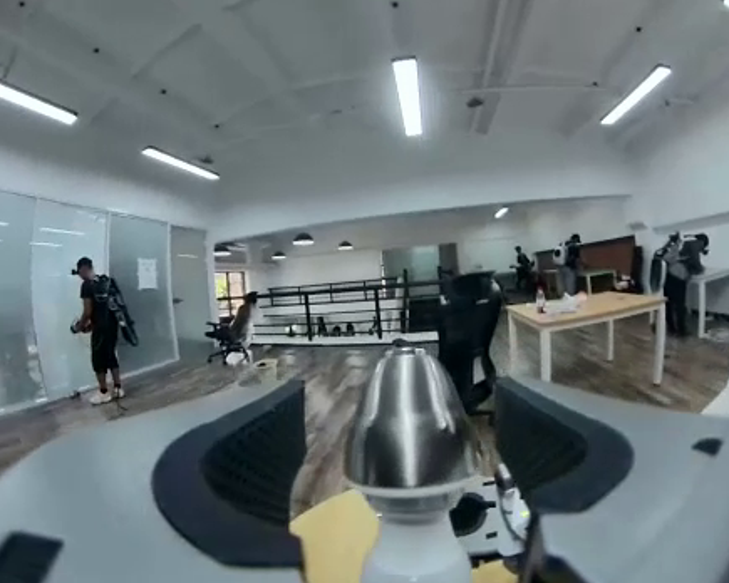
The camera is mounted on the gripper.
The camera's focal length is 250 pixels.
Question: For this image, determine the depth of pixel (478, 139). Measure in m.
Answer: Pixel (478, 139) sits about 3.412 m away.

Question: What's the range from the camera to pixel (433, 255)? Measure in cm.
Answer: I'd estimate 542.7 cm.

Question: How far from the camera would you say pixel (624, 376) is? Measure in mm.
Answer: Around 1624 mm.

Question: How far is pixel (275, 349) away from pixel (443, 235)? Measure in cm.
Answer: Around 405.3 cm, point to point.

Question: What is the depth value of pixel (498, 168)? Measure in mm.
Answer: Maybe 3397 mm.

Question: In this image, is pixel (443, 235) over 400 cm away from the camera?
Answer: Yes

